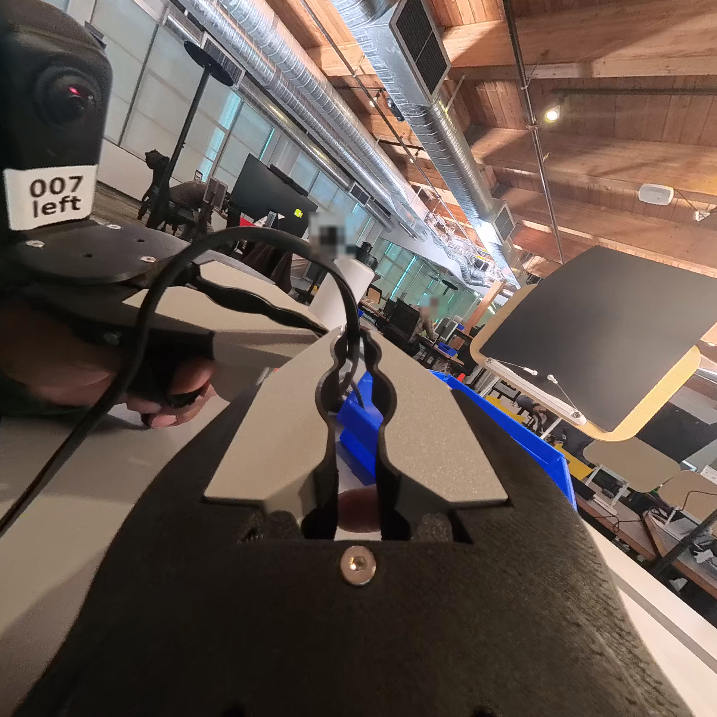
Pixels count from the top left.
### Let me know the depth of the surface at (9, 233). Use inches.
5.3 in.

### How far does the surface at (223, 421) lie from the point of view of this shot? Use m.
0.083 m.

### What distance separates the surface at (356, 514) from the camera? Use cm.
20.4 cm.

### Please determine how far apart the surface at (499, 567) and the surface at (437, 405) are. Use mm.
44 mm.

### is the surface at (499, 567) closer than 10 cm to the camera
Yes.

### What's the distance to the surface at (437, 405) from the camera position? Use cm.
9.0 cm.

